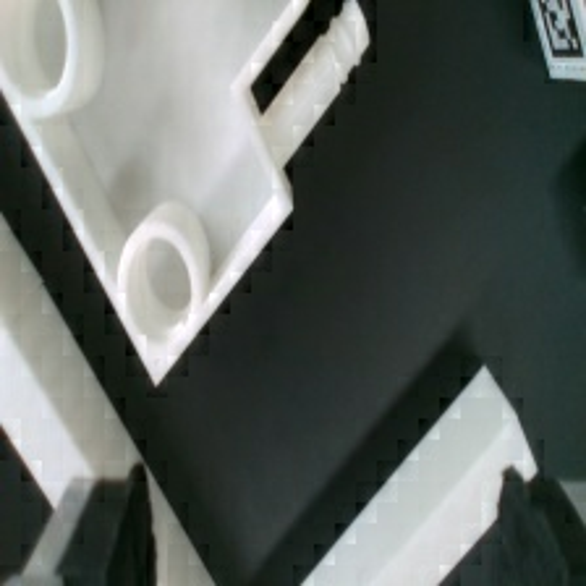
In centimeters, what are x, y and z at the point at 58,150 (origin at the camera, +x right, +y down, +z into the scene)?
(-9.3, -3.0, 16.2)

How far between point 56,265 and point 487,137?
20.0 cm

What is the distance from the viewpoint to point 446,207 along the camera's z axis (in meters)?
0.194

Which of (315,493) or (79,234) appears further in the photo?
(315,493)

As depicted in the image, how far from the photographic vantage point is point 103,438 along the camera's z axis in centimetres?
19.0

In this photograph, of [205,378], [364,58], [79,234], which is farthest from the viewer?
[205,378]

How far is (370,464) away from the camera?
0.214 m

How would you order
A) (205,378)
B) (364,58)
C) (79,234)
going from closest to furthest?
(79,234), (364,58), (205,378)

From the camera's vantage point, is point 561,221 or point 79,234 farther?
point 561,221

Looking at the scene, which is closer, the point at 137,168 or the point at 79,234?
the point at 79,234

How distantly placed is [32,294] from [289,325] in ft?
0.376

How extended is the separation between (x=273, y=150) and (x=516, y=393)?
14.3 centimetres

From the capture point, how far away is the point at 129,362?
200mm

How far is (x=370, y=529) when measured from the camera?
207 mm

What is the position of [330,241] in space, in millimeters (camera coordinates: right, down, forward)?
(16, -12, 194)

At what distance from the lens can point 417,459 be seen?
208mm

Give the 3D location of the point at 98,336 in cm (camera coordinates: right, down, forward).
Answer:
(-9.4, 1.3, 19.7)

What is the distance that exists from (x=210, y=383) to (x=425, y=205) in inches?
4.47

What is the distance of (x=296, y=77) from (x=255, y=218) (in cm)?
4.2

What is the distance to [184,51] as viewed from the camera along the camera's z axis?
0.175 metres

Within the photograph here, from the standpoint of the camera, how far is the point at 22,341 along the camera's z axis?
0.169 metres

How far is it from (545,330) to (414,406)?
0.068 m

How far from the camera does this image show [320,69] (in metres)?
0.162
